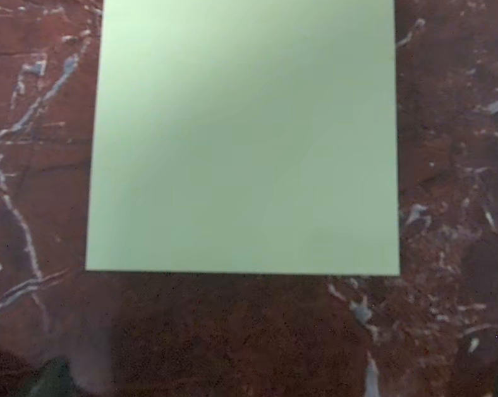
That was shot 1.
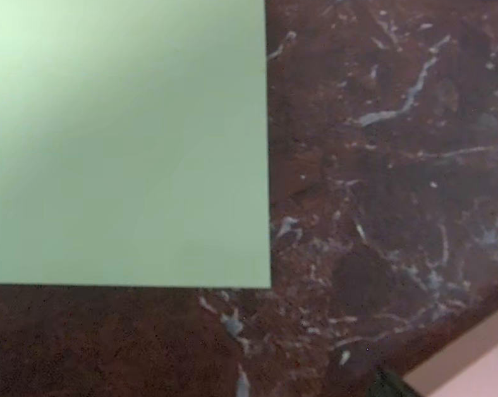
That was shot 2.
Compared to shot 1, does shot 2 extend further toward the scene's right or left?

right

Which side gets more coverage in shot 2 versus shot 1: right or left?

right

